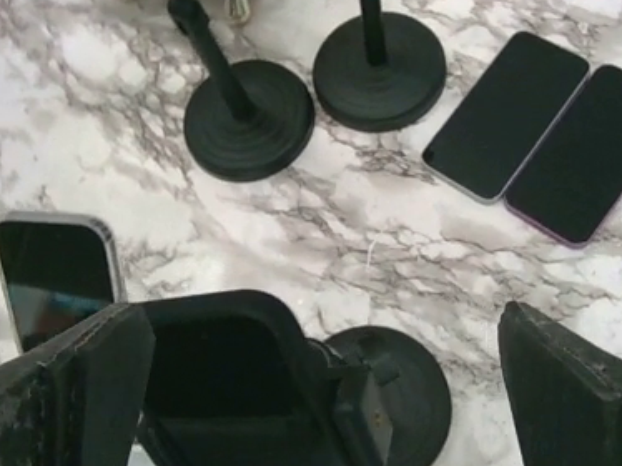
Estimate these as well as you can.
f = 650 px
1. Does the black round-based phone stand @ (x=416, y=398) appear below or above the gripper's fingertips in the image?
Below
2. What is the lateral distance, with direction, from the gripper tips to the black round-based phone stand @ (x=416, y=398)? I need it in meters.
Right 0.054 m
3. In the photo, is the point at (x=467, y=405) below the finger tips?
Yes
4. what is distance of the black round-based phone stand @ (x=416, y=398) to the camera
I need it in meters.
Approx. 0.436 m
